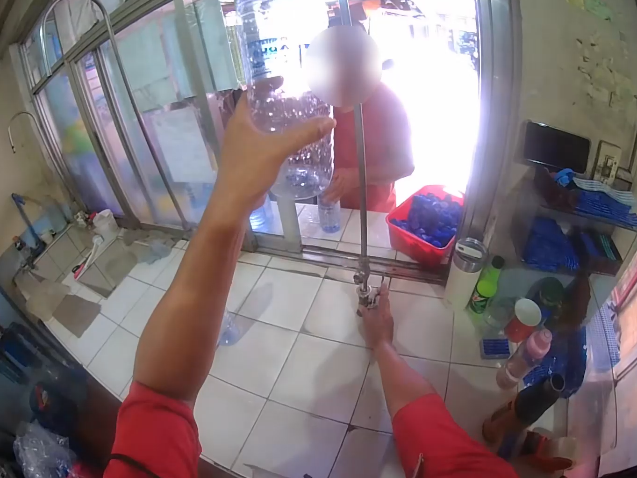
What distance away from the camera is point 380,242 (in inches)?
37.44

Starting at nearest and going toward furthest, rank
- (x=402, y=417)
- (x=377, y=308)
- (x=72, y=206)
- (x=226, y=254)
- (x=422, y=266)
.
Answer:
(x=226, y=254)
(x=402, y=417)
(x=377, y=308)
(x=422, y=266)
(x=72, y=206)

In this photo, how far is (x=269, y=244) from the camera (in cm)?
100.2

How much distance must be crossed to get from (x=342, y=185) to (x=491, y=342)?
63.4cm

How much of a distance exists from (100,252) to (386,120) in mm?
1419

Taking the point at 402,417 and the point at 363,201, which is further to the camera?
the point at 363,201

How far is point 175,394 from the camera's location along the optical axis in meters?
0.243

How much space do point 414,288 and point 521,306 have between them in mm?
328

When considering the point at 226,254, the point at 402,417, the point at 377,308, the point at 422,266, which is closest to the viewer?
the point at 226,254

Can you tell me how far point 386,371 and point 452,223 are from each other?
53.7 cm

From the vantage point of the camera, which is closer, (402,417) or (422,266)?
(402,417)

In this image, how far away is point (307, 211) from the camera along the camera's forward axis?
1.152m

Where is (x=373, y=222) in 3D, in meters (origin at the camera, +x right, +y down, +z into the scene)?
(0.209, -0.062, 1.073)

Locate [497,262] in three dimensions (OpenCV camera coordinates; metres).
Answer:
(0.428, 0.053, 0.587)

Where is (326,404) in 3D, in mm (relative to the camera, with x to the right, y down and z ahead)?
(26, 369, 568)

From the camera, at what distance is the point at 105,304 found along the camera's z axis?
33.58 inches

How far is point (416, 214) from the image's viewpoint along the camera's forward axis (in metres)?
0.927

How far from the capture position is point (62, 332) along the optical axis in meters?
0.712

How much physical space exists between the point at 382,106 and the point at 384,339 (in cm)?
76.8

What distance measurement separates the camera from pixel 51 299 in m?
0.890

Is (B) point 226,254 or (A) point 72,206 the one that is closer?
(B) point 226,254

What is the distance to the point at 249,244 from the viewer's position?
1.006 meters

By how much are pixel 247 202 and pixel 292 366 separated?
527 mm
